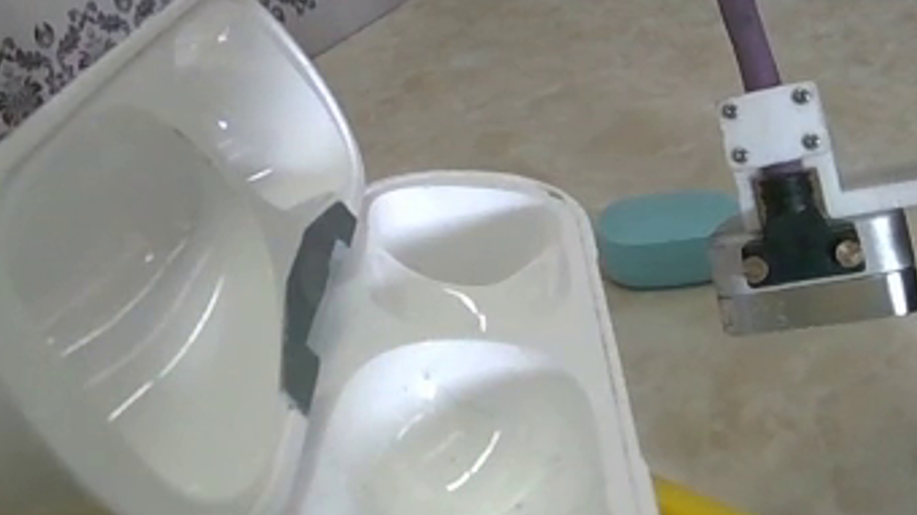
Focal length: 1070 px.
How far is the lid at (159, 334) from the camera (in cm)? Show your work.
Real size ≈ 2.5 cm
Endpoints: (1, 145), (290, 491)
Size in pixels = √((290 − 1)² + (491 − 145)²) = 451 px
Distance from the camera = focal length × real size ÷ size in pixels = 1070 × 2.5 ÷ 451 = 5.9 cm
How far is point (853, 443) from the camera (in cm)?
33.3
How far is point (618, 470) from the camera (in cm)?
6.3
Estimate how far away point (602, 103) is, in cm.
60.9
